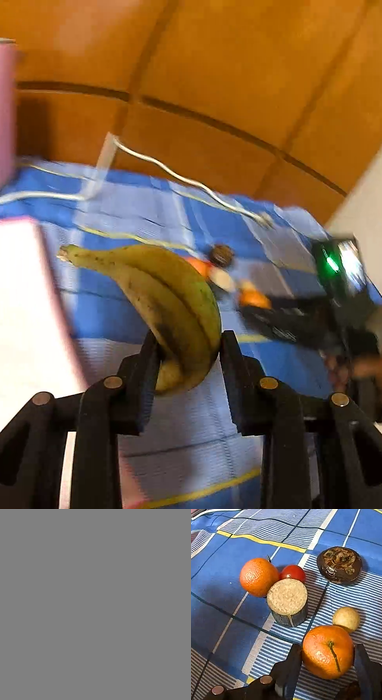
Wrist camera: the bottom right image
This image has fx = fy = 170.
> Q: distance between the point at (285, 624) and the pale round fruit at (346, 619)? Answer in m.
0.052 metres
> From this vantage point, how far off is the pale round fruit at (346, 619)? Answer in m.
0.125 metres
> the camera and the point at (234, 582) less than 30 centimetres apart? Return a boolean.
true
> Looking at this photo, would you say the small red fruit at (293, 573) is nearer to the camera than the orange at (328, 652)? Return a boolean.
false
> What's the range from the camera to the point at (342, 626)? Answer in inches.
5.0 inches
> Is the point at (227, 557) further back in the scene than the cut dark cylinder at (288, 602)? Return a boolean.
true
